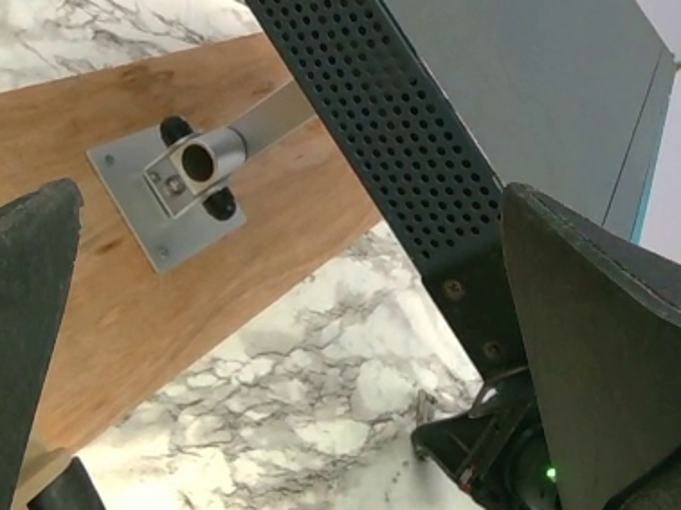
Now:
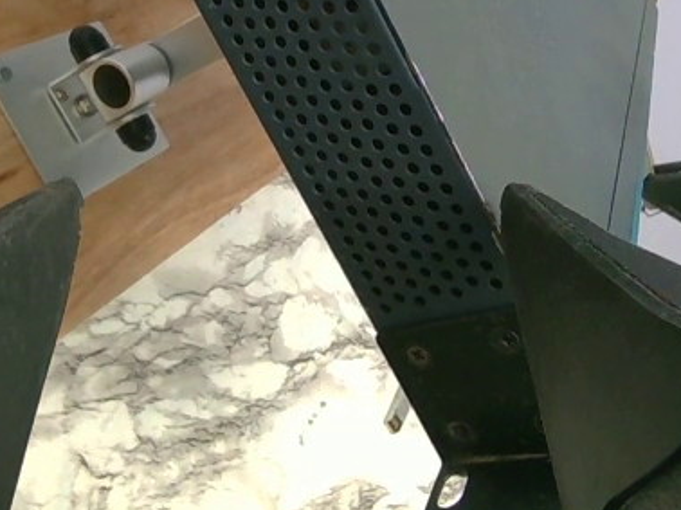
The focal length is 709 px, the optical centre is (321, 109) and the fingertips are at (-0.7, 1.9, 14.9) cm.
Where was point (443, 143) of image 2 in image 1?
[458, 127]
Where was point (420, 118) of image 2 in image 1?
[441, 112]
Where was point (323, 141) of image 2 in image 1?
[375, 141]
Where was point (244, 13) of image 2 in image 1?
[305, 44]
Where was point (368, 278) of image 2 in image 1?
[417, 243]
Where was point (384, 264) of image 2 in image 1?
[429, 230]
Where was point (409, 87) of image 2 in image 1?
[430, 90]
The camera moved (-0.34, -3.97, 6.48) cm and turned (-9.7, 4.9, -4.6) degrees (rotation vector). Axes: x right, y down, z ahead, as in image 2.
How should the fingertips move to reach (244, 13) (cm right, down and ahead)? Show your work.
Same point in image 1: (305, 44)
Lens distortion: small
With the camera's turn undone = (305, 44) rotated by (9.7, -4.9, 4.6) degrees = (253, -84)
Parallax in y = -84 − 13 = -97 px
Pixels from centre = -84 − 109 = -193 px
Depth = (focal length × move down − pixels from centre × move ahead) / parallax = (709 × (-3.97) − (-193) × 6.48) / (-97) = (-2814.73 − (-1250.64)) / (-97) = -1564.09 / (-97) = 16.1 cm
Right of the camera = (x − centre x) × depth / focal length = (244 − 321) × 16.1 / 709 = -1.7 cm
Down from the camera = (y − centre y) × depth / focal length = (13 − 109) × 16.1 / 709 = -2.2 cm
From the fingertips = (right, down, depth) − fingertips = (-1.7, -2.2, 16.1) − (-0.7, 1.9, 14.9) = (-1.0, -4.1, 1.2) cm
Is that point where the fingertips would close? no
